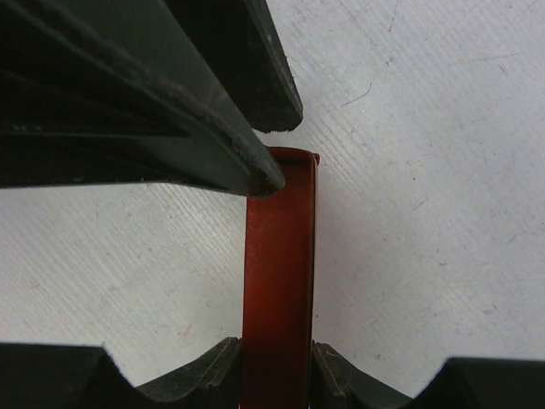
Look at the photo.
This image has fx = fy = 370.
Prompt: What's the camera depth reading for the surface at (424,60)?
Response: about 19.5 cm

Prompt: Which sits closer to the camera, the surface at (431,262) or the surface at (292,161), in this frame?
Response: the surface at (292,161)

Prompt: How far into the scene is the surface at (261,211), counting from the camera?
Response: about 13.6 cm

Prompt: What depth does the camera see the surface at (430,65) at?
Response: about 19.5 cm

Prompt: Depth reading at the surface at (315,135)?
Response: about 20.2 cm

Prompt: Give me the depth of the surface at (510,207).
Response: about 19.6 cm

Prompt: Measure the straight-line distance from the surface at (430,65) to the surface at (261,211).
Response: about 13.2 cm

